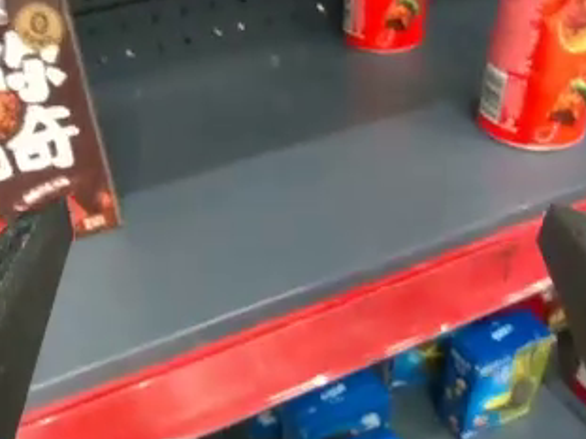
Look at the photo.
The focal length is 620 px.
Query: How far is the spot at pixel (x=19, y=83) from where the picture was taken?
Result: About 26.6 centimeters from the camera.
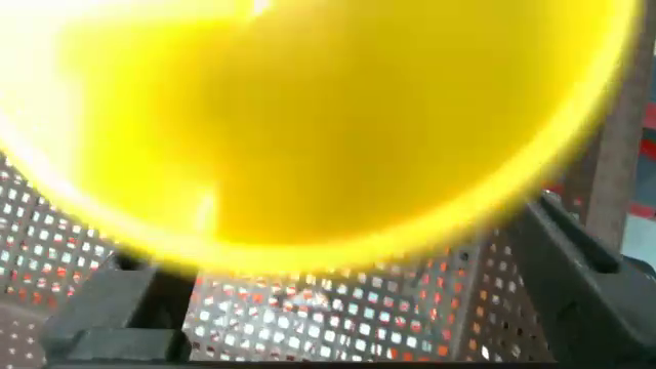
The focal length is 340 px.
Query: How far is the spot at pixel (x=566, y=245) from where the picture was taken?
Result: About 8.5 centimeters from the camera.
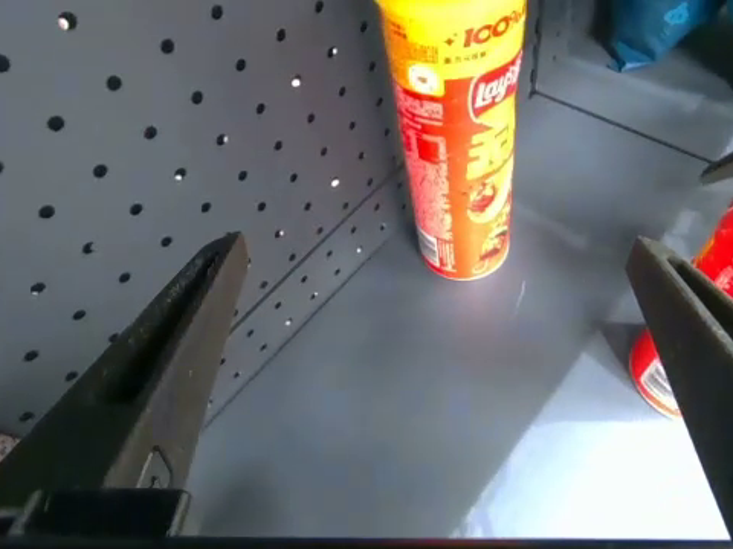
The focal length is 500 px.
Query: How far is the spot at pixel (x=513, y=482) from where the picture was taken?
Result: About 27.9 centimeters from the camera.
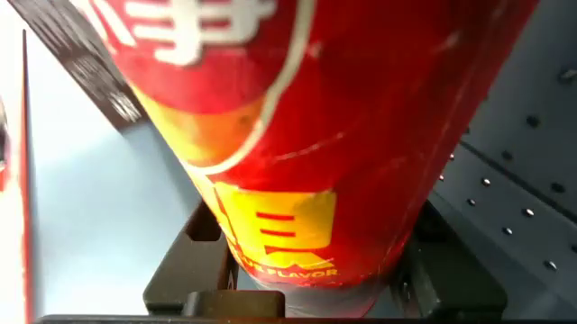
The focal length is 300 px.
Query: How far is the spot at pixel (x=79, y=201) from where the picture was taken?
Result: About 29.0 centimeters from the camera.
